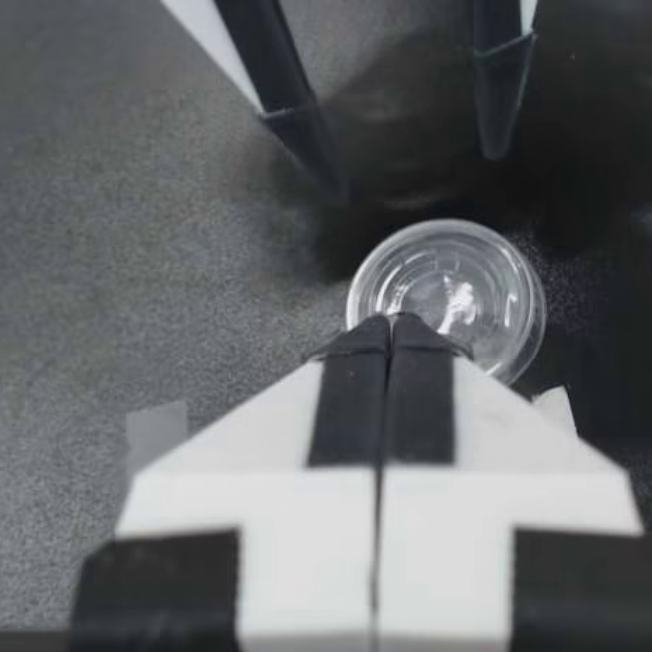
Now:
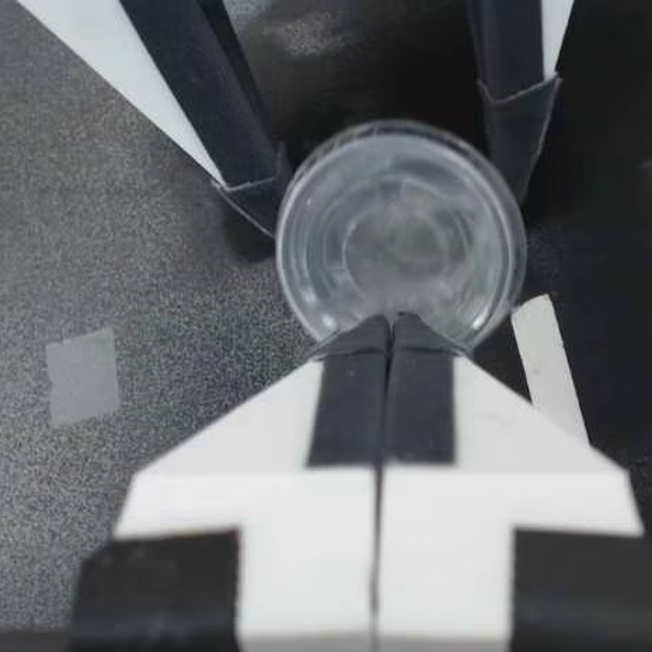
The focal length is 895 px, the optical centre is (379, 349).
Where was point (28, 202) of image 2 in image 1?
[117, 290]
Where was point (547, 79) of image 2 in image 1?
moved
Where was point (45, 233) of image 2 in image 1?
[130, 317]
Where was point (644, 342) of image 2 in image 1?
[648, 430]
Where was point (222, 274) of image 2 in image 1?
[284, 358]
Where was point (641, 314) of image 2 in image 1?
[646, 406]
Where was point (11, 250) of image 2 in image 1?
[100, 330]
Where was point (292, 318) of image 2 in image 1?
hidden
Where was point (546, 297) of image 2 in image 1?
[564, 389]
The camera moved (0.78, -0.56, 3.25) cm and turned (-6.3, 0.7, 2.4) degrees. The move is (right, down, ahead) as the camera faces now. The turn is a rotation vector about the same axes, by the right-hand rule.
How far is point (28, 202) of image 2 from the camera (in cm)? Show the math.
Match in image 1: (117, 290)
Lens distortion: small
Corrected for the turn = (117, 290) rotated by (6.3, -0.7, -2.4) degrees = (97, 201)
Shift in x = 97 - 28 = 69 px
Pixels from centre = 97 - 379 = -282 px
Depth = (focal length * move right - pixels from centre * move ahead) / shift = (895 * 0.78 - (-282) * 3.25) / 69 = (698.1 - (-916.5)) / 69 = 1614.6 / 69 = 23.4 cm
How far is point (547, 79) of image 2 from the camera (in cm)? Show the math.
Match in image 1: it moved, so can't triangulate
Depth by eye ~ 16.1 cm
